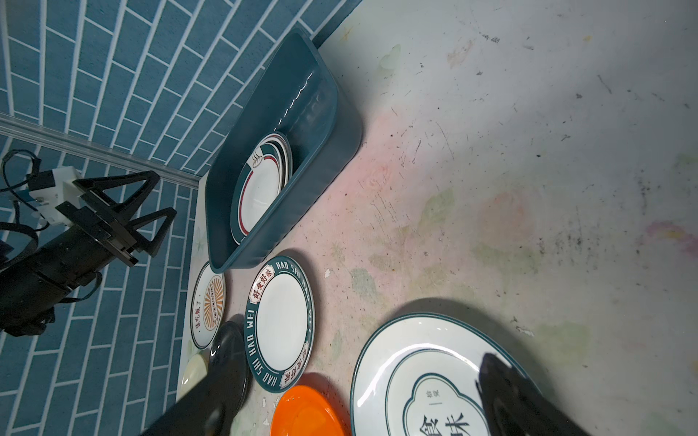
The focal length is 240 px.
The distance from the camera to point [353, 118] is 31.3cm.
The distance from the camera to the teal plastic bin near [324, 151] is 29.8cm.
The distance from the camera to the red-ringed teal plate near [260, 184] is 47.5cm.
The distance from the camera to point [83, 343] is 56.4cm.
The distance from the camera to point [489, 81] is 24.5cm.
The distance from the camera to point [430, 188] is 26.4cm.
